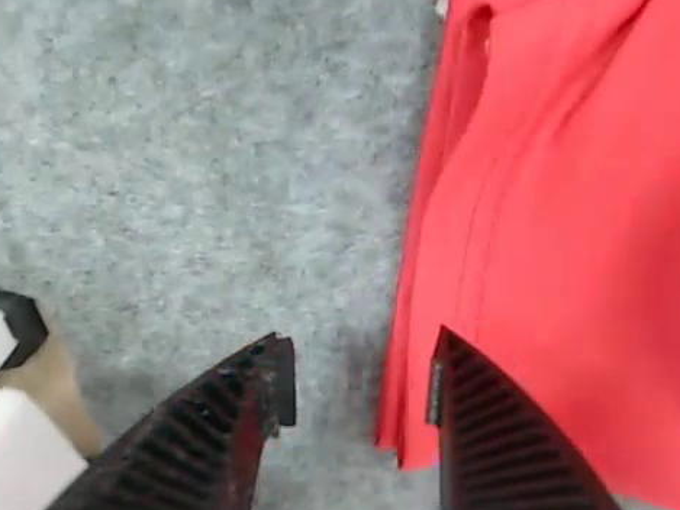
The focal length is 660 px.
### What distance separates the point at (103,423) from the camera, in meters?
0.168 meters

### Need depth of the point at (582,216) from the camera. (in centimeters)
14.4 centimeters

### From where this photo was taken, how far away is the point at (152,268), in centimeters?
14.9 centimeters

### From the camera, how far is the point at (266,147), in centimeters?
13.8 centimeters

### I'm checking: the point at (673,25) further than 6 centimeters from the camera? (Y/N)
Y

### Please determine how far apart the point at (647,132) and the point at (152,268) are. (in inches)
4.3 inches

